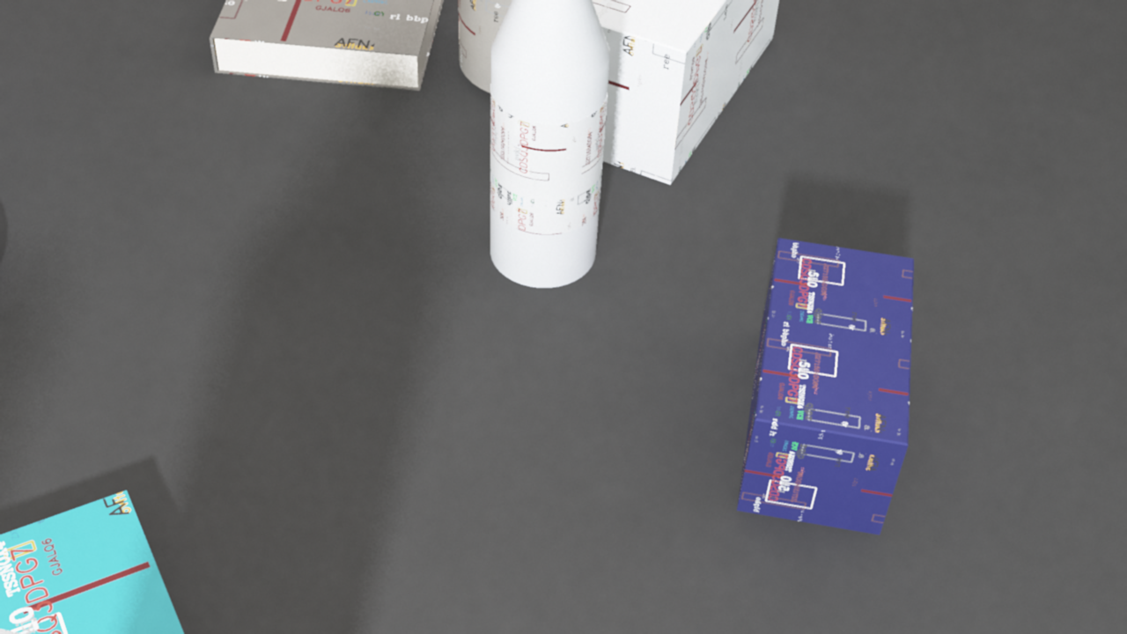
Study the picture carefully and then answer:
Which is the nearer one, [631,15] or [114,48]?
[631,15]

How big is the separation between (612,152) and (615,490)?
0.810ft

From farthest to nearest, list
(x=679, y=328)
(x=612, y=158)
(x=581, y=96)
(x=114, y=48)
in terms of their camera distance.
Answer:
(x=114, y=48), (x=612, y=158), (x=679, y=328), (x=581, y=96)

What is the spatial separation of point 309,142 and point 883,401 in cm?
40.2

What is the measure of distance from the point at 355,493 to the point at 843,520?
0.774ft

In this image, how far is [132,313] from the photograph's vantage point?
0.81 meters

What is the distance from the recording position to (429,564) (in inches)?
27.69

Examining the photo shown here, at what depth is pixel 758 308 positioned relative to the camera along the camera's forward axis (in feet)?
2.72

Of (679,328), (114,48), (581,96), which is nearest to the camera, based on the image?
(581,96)

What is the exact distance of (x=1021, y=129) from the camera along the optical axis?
95.0cm

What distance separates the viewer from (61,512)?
716 mm

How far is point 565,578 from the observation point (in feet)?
2.30

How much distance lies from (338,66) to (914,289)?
38.2 cm

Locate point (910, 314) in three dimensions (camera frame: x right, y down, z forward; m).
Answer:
(0.169, -0.001, 0.733)

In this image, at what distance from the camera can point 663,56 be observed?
0.84m

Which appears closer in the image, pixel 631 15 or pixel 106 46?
pixel 631 15

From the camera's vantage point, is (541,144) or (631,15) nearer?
(541,144)

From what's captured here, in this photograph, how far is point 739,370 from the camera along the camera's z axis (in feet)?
2.61

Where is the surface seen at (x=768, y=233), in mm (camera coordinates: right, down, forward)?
(119, -48, 873)

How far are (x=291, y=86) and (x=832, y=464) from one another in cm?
44.7

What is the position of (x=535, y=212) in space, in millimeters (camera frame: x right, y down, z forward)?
(-15, -55, 795)

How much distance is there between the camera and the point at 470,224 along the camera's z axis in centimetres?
86.9

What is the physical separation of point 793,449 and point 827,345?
0.186 ft
